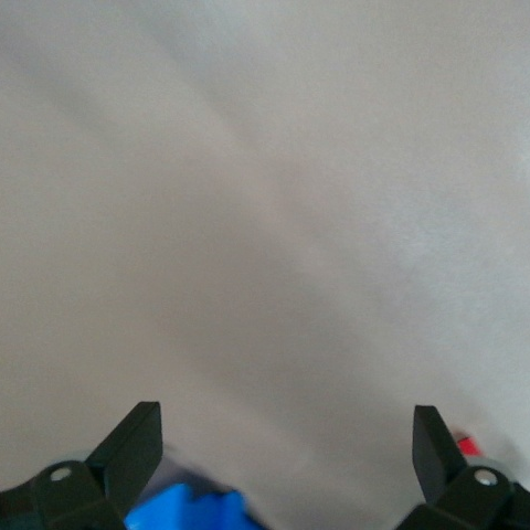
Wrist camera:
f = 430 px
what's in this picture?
a blurry, plain greyish-beige surface fills most of the view, with two black gripper fingers at the bottom and bits of something blue and something red near them.
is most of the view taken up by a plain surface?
yes, it is
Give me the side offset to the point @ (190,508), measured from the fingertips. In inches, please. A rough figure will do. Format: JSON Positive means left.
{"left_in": 4}
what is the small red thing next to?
it's right next to the gripper finger on the right.
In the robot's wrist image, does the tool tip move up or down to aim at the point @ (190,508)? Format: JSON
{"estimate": "down"}
